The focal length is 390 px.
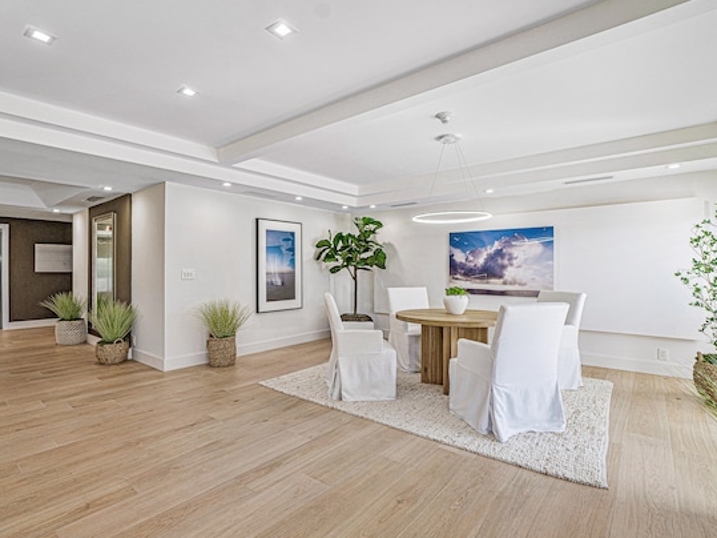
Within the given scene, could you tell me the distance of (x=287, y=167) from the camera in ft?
16.9

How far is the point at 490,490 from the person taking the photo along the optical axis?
91.9 inches

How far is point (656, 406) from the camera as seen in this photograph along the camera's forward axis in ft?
12.4

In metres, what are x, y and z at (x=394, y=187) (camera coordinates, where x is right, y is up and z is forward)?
(0.55, 1.28, 6.16)

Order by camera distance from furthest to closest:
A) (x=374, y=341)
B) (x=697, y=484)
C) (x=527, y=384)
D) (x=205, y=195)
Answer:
(x=205, y=195), (x=374, y=341), (x=527, y=384), (x=697, y=484)

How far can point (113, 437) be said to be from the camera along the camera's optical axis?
9.55 ft

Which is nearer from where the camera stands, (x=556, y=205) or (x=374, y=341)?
(x=374, y=341)

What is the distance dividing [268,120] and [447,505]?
3.21m

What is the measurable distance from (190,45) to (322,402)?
9.96 ft

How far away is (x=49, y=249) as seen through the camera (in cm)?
830

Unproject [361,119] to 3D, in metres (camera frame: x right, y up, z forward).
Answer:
(0.01, 1.18, 3.08)

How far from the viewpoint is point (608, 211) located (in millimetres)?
5211

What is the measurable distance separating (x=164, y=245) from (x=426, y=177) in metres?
3.71

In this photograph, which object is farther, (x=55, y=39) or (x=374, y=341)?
(x=374, y=341)

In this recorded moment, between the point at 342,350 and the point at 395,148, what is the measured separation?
232 cm

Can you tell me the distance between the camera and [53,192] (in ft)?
20.8

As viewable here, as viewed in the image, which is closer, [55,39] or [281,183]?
[55,39]

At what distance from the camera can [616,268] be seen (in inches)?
203

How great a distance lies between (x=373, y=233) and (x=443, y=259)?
130 cm

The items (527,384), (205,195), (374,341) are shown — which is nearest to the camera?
(527,384)

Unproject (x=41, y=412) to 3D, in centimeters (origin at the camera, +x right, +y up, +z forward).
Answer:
(-286, -129, 339)

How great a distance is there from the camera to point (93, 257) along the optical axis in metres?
6.45

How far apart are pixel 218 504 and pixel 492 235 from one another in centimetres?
515
